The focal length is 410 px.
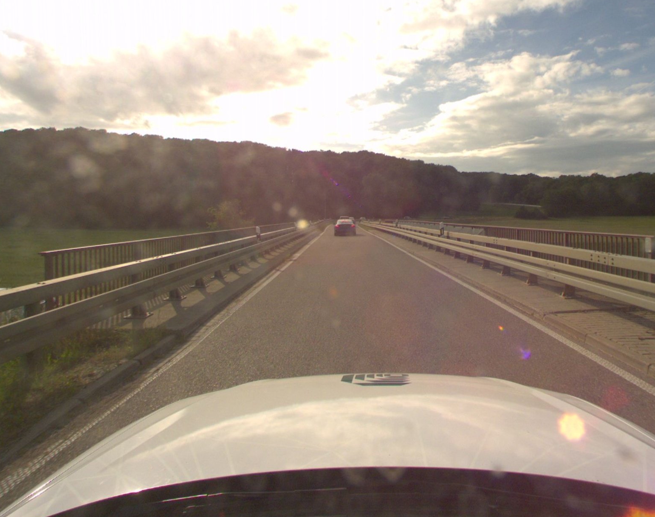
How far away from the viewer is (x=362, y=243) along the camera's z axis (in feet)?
69.2

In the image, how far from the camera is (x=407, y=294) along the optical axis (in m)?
7.52

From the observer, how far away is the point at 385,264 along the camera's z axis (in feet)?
39.8

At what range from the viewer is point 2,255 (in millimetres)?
61521

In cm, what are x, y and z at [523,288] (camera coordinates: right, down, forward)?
(347, 54, 704)

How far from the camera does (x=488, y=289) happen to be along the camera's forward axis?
7627 millimetres

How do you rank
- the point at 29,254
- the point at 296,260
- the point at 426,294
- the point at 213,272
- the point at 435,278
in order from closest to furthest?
1. the point at 426,294
2. the point at 435,278
3. the point at 213,272
4. the point at 296,260
5. the point at 29,254

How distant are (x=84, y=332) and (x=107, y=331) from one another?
25cm

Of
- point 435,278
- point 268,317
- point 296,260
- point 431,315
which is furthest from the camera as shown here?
point 296,260

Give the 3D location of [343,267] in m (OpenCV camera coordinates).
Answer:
(0.50, 0.25, 11.92)

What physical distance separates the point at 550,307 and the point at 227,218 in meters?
44.7

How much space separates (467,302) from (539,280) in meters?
2.05

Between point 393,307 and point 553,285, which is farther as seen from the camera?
point 553,285

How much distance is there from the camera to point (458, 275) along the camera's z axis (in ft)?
30.8

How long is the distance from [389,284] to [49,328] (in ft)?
19.0

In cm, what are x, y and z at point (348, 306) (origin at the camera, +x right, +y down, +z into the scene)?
(37, 77, 678)

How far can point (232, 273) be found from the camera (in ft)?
34.3

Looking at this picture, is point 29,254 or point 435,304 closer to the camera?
point 435,304

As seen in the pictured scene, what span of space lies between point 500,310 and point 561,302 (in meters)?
0.88

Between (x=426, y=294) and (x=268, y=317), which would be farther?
(x=426, y=294)

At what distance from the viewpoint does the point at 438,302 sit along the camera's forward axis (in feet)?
22.3

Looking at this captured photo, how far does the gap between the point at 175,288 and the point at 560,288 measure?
6.80 meters

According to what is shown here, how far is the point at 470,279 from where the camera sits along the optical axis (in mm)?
8813
